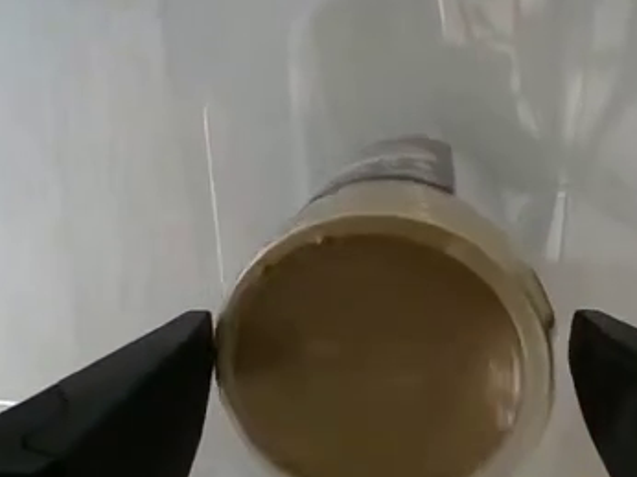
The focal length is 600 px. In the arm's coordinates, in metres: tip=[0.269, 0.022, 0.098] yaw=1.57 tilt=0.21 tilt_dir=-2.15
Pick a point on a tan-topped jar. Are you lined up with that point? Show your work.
Tan-topped jar: at (385, 369)
Spot straight below the gripper: (398, 340)
Gap right in the image ≈ -0.001 m
Gap up in the image ≈ -0.002 m
Image right, in the arm's axes = (cos(yaw), sin(yaw)) = (cos(1.57), sin(1.57)) = (0.001, 1.000)
Image up, in the arm's axes = (-sin(yaw), cos(yaw)) = (-1.000, 0.001)
Move = gap right × image right + gap up × image up = -0.001 × (0.001, 1.000) + (-0.002) × (-1.000, 0.001) = (0.002, -0.001) m
Target = tip + move = (0.269, 0.022) + (0.002, -0.001) = (0.271, 0.021) m
Length of the move = √(0.002² + (-0.001)²) = 0.002 m
Lined up (within 0.02 m)? 0.002 < 0.02, so yes
